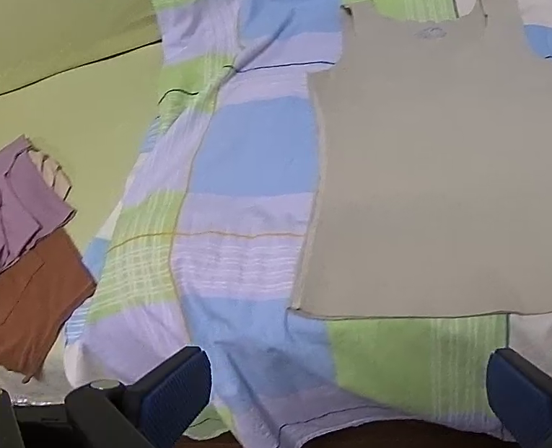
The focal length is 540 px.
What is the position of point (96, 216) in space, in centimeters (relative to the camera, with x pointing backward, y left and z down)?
(-70.5, 24.4, -1.1)

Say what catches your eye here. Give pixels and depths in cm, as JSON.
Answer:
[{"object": "brown garment", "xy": [24, 302], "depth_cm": 66.0}, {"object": "checked sheet", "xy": [241, 165], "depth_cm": 61.4}]

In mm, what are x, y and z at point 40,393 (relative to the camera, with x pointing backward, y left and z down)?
(-716, 354, 243)

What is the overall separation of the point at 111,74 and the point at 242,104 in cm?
33.1

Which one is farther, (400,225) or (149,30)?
(149,30)

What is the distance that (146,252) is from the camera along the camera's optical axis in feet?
1.85

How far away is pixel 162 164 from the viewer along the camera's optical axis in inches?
25.55

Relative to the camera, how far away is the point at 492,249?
0.48m

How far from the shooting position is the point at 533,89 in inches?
23.08

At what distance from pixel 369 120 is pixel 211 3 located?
0.36m

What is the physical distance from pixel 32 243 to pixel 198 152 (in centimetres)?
27.5

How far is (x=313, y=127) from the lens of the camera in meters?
0.62

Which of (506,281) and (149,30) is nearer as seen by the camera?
(506,281)

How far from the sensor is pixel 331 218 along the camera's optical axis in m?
0.54

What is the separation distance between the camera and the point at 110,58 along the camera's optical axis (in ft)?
2.98

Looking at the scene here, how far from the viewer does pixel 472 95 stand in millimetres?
600

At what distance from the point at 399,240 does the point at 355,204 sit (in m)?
0.06

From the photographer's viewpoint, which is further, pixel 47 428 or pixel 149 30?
pixel 149 30
